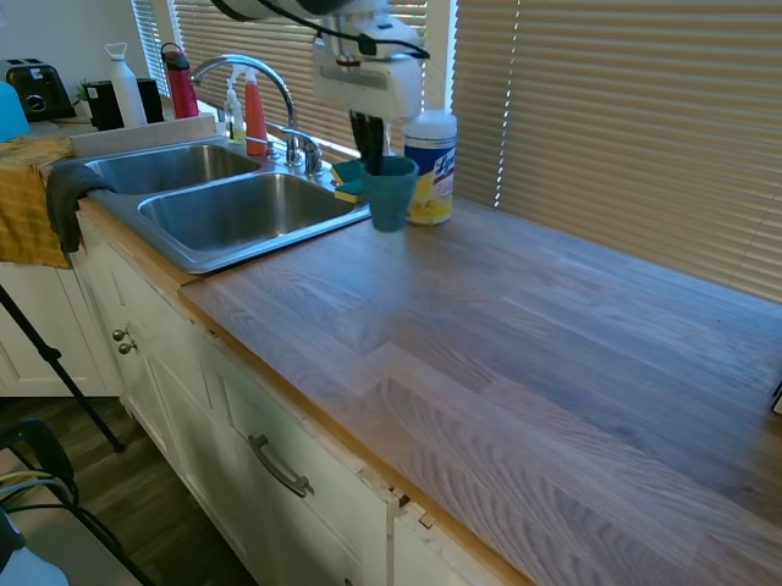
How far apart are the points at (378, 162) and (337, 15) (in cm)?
19.8
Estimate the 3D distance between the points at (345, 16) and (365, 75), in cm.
7.3
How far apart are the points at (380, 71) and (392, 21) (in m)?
0.062
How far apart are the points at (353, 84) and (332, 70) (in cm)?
4.9
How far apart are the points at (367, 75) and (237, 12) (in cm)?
16.5
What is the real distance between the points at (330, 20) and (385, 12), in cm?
6.7
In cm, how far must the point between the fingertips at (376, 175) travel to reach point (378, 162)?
2.6
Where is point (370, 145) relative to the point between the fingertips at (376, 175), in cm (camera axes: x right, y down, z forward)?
-0.8, -3.2, -4.1
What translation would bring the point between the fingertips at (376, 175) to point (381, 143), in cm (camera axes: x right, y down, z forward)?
0.8, -3.6, -4.0
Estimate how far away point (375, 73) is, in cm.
60.3
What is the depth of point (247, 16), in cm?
56.3
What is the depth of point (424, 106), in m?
0.600
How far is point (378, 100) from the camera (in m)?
0.618
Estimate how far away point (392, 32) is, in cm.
56.2
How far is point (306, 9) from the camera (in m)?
0.498
